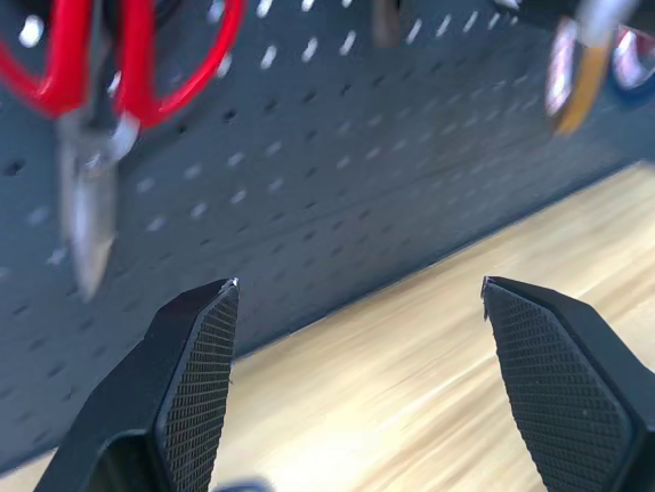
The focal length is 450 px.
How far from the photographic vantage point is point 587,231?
46.9 cm

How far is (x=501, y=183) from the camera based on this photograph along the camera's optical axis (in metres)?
0.420

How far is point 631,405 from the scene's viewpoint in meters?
0.061

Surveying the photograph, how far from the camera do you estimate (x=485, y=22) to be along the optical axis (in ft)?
0.947

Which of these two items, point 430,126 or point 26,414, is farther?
point 430,126

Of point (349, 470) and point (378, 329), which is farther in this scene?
point (378, 329)

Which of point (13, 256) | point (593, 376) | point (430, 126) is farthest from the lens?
point (430, 126)

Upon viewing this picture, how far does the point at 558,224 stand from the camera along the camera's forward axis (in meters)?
0.477

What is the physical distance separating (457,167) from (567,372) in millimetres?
310

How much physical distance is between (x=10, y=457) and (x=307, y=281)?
0.706ft

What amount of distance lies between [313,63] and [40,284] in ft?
0.572

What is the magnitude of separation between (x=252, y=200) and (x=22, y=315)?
131 millimetres

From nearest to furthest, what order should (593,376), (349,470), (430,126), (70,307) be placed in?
1. (593,376)
2. (70,307)
3. (349,470)
4. (430,126)

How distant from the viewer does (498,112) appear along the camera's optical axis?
35.2cm

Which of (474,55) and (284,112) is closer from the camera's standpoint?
(284,112)

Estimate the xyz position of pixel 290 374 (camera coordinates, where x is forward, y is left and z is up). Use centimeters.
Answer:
(32.3, 2.7, -9.3)

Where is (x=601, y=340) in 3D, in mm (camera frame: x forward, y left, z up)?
(72, -44, -15)

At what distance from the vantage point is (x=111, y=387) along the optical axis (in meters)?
0.066

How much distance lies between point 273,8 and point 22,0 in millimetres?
99

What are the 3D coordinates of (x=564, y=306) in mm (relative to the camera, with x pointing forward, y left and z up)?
(82, -43, -11)

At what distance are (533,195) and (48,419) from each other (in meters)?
0.463

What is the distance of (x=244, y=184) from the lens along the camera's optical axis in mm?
252

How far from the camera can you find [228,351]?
9.7cm
